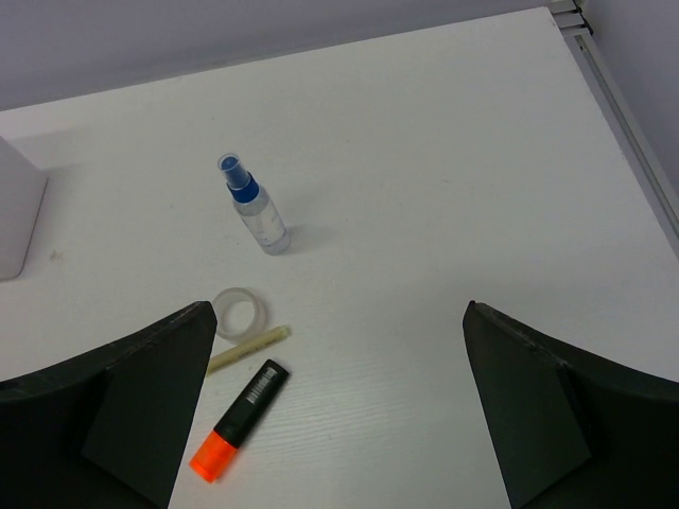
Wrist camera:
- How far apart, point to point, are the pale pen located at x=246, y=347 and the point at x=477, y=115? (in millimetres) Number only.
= 349
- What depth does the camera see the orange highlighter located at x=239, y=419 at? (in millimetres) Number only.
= 343
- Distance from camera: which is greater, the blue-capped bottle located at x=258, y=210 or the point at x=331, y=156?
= point at x=331, y=156
